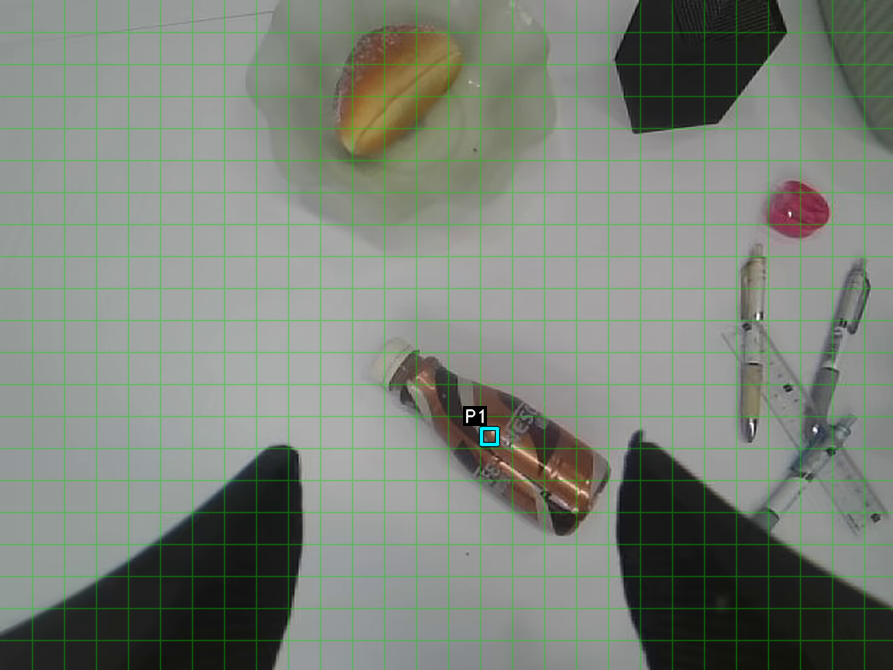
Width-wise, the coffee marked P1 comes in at 2 inches.
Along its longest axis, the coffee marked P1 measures 6 inches.
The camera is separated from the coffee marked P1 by 17 inches.
